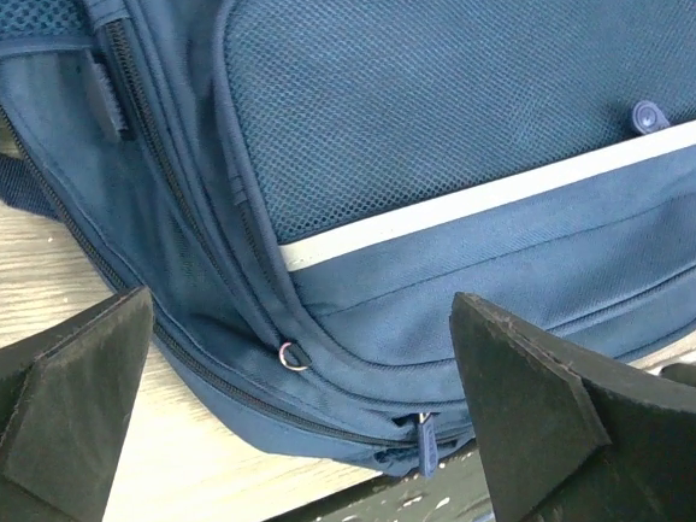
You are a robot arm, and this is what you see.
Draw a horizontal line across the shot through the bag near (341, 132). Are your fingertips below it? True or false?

True.

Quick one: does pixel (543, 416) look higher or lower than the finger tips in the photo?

Pixel (543, 416) is lower in the photo.

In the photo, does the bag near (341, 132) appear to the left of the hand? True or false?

False

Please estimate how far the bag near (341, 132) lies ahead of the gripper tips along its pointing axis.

Projected onto the approach axis, the distance from the fingertips to the bag near (341, 132) comes to 2.3 inches.

